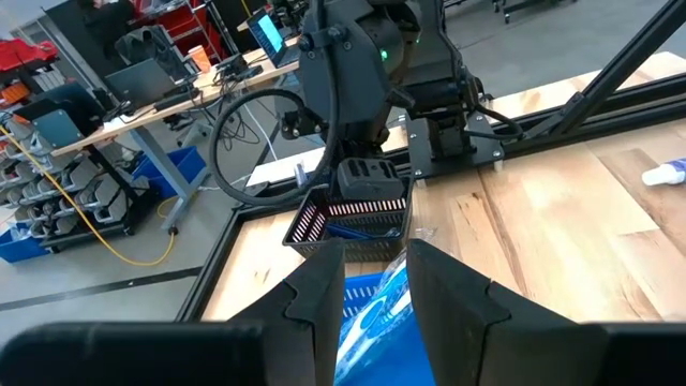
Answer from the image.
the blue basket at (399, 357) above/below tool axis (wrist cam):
Down 19.5 centimetres
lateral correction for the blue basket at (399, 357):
Right
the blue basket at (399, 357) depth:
32.1 centimetres
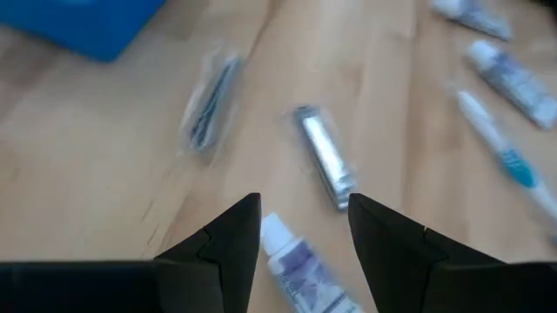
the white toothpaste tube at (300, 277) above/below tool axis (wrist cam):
Down 4.9 centimetres
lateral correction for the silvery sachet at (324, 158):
Right
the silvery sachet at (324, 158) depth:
18.4 centimetres
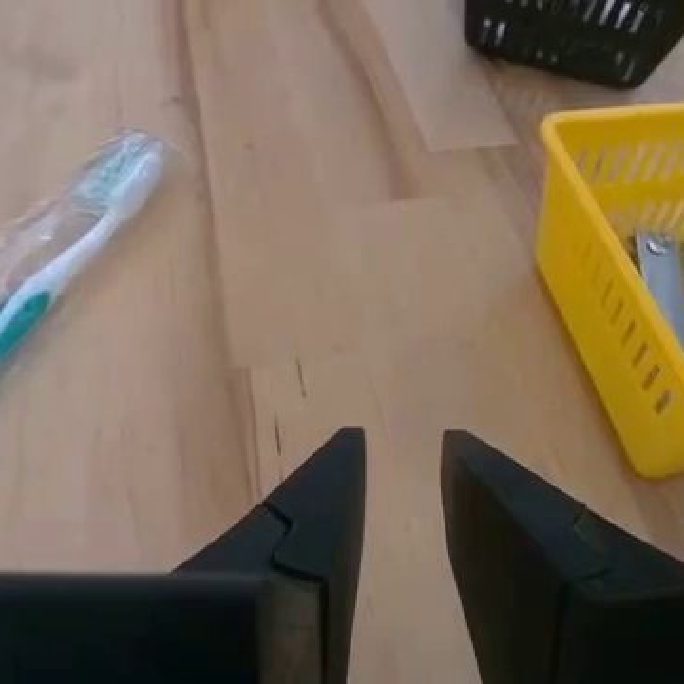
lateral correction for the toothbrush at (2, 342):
Left
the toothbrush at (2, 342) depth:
19.0 centimetres
